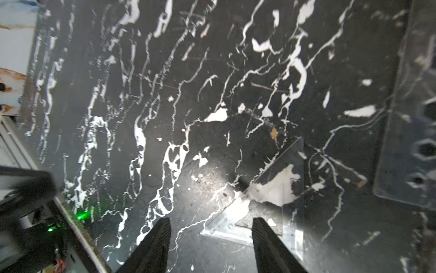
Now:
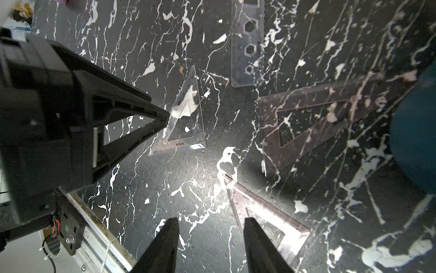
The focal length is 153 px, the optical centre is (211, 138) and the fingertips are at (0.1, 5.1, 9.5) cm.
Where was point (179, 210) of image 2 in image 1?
out of view
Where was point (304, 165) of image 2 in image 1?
out of view
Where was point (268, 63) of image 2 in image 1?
out of view
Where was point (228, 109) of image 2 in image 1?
[356, 223]
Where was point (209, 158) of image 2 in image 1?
out of view
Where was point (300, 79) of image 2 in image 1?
out of view
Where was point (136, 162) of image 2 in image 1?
[179, 232]
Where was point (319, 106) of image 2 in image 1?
out of view
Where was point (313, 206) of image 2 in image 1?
out of view
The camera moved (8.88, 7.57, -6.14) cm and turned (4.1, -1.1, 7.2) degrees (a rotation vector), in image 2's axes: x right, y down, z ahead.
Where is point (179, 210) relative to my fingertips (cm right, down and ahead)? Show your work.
In image 1: out of view, so can't triangulate
Depth ≈ 18.6 cm
Right of the camera ≈ -4.0 cm
Down from the camera ≈ 8.2 cm
From the fingertips = (right, down, depth) - fingertips = (-4.0, 8.2, 18.6) - (0.1, 5.1, 9.5) = (-4.1, 3.1, 9.1) cm
Between the fingers? no
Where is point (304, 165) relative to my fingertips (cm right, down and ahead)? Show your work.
In image 1: out of view, so can't triangulate
Depth ≈ 13.1 cm
Right of the camera ≈ 8.0 cm
Down from the camera ≈ 2.1 cm
From the fingertips = (right, down, depth) - fingertips = (8.0, 2.1, 13.1) - (0.1, 5.1, 9.5) = (7.9, -3.0, 3.6) cm
Between the fingers? no
